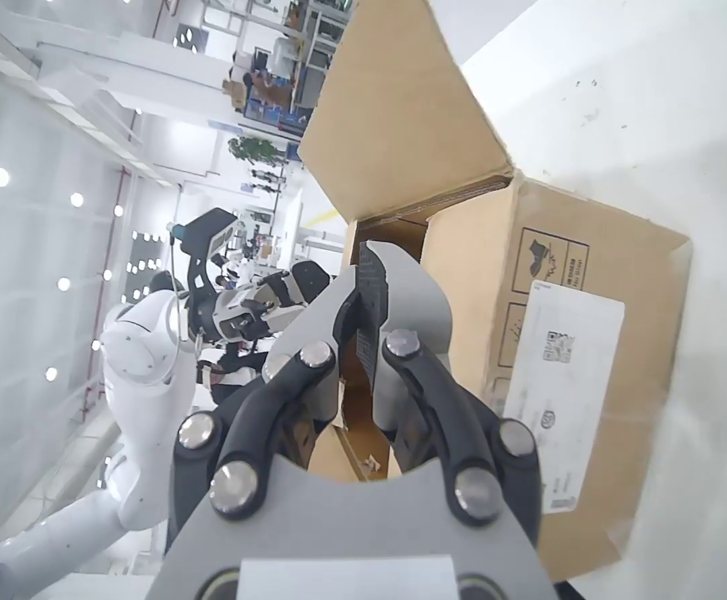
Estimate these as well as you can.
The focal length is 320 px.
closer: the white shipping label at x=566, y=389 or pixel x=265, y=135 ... The white shipping label at x=566, y=389
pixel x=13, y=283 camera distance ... 4.6 m
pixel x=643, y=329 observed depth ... 0.2 m
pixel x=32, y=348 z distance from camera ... 5.2 m
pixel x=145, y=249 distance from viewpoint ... 6.9 m
